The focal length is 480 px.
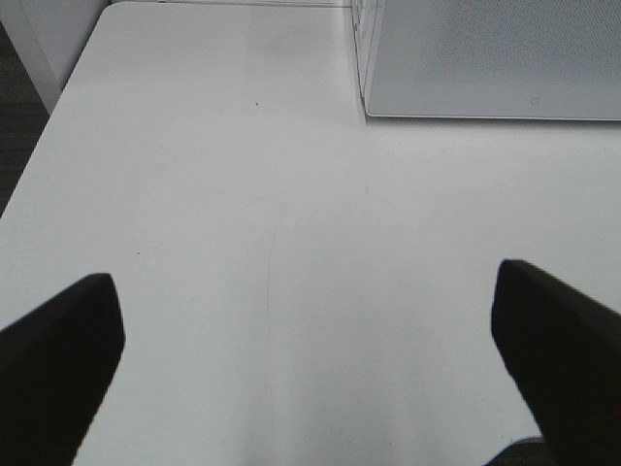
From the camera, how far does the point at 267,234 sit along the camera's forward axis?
443 mm

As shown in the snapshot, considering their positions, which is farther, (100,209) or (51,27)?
(51,27)

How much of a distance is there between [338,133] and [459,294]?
8.78 inches

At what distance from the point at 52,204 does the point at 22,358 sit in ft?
1.390

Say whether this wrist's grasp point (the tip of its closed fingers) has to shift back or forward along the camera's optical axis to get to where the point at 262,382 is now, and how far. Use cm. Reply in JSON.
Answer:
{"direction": "forward", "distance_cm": 23.6}

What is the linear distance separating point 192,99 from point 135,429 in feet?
1.196

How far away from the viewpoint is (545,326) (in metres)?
0.100

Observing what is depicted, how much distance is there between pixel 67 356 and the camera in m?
0.097

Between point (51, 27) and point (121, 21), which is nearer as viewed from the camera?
point (51, 27)

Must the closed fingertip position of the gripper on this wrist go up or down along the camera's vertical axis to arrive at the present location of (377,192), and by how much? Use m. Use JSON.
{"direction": "up", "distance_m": 0.051}

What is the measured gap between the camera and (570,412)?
94mm

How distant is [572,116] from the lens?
53.3 centimetres

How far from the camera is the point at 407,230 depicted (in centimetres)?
45.1

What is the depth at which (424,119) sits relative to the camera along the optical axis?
1.811 feet

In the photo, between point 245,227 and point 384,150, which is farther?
point 384,150

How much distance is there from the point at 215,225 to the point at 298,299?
0.109m

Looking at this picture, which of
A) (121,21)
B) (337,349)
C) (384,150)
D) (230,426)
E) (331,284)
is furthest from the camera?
(121,21)

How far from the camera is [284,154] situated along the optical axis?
0.510 metres

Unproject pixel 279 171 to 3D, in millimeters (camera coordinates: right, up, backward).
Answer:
(-30, 42, -494)

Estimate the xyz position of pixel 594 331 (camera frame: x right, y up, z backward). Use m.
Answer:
(0.050, -0.021, -0.085)

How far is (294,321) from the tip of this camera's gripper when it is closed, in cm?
27.4

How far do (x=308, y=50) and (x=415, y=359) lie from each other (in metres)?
0.428

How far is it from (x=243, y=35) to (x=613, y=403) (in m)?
0.650

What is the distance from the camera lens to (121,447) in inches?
12.86

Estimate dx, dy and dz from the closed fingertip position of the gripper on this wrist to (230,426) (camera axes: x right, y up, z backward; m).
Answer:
(-0.054, -0.118, -0.216)

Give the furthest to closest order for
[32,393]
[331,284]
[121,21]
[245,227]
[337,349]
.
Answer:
[121,21]
[245,227]
[331,284]
[337,349]
[32,393]

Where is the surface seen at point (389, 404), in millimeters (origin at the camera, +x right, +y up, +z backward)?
(59, -140, -350)
